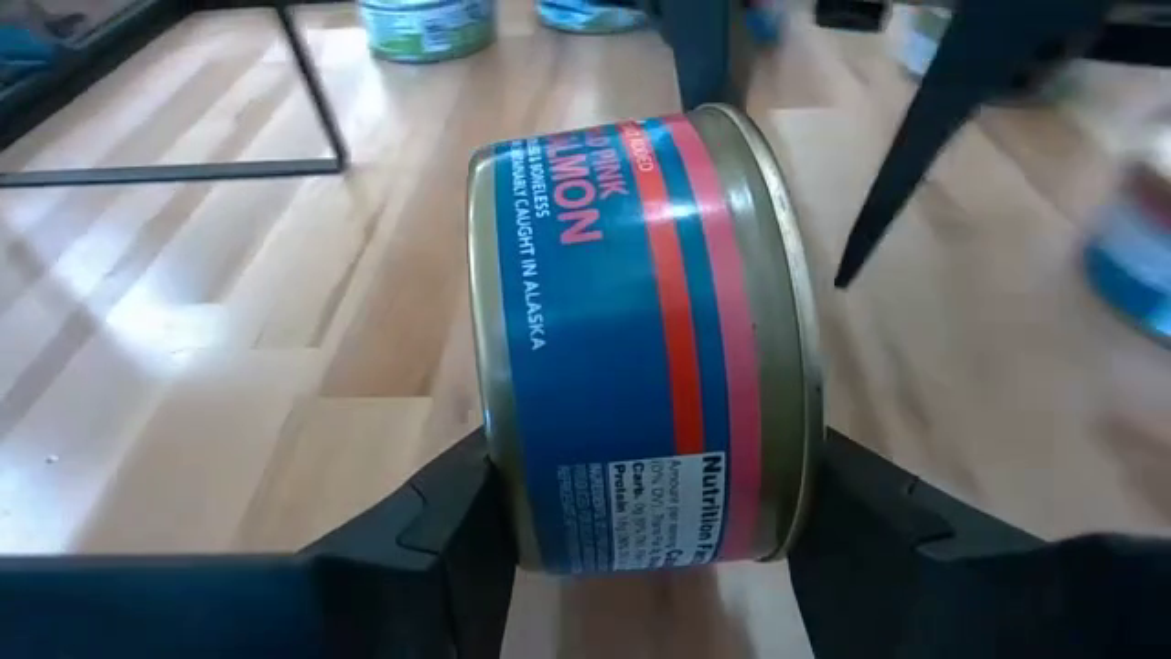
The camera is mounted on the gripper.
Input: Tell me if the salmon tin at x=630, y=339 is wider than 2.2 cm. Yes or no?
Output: yes
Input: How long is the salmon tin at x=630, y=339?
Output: 6.9 cm
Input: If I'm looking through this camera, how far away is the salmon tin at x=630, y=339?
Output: 7.6 cm
